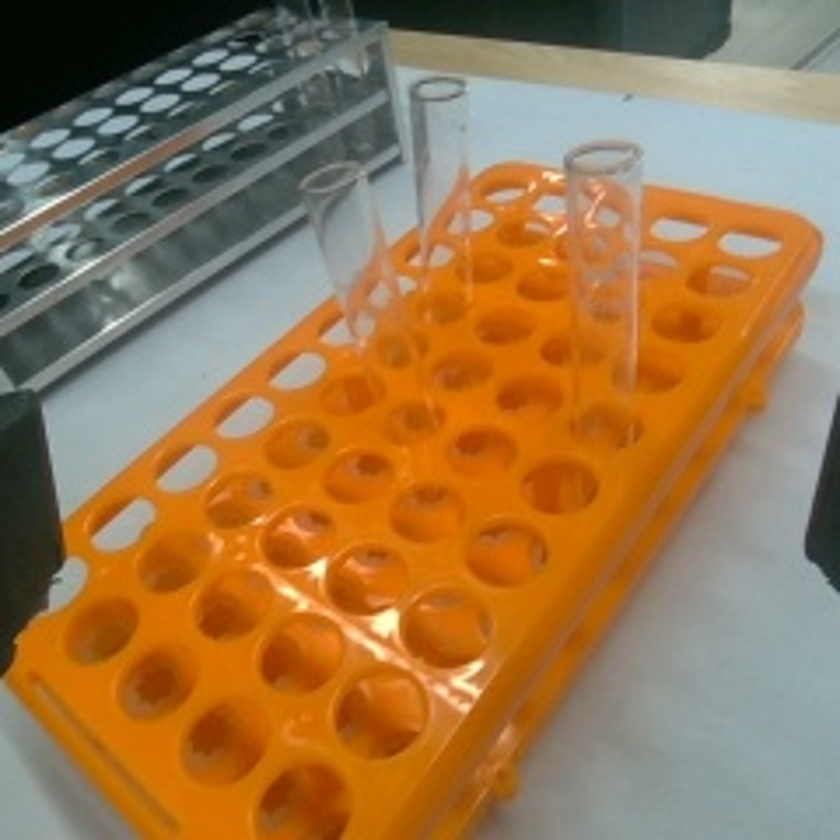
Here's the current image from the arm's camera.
### need width of the test tube located at [607, 162]
Tell me briefly.
The test tube located at [607, 162]: about 1.3 cm.

### What length does the test tube located at [607, 162] have? Answer in a sentence.
I make the test tube located at [607, 162] about 7.0 cm.

